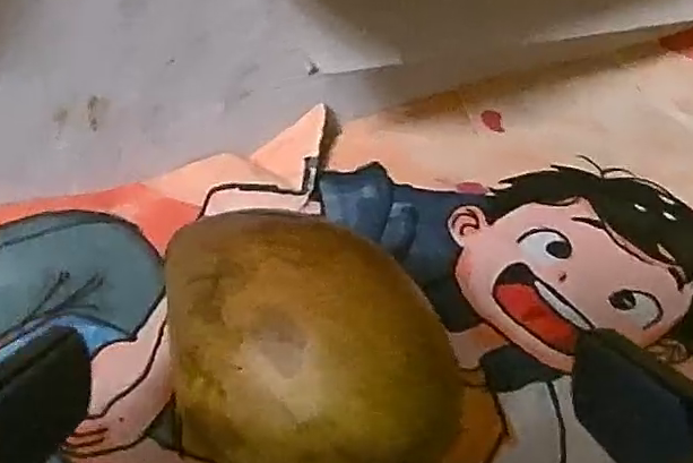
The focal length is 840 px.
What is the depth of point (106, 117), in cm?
22.3
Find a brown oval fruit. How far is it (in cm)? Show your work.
Position in the image: (312, 368)
Edges: (173, 371), (455, 360)
Span in the image = sqrt((455 - 173)**2 + (371 - 360)**2) = 282 px
Real span ~ 4.9 cm
Distance = focal length * real span / span in the image = 840 * 4.9 / 282 = 14.6 cm
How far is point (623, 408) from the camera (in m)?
0.118
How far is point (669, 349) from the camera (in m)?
0.188
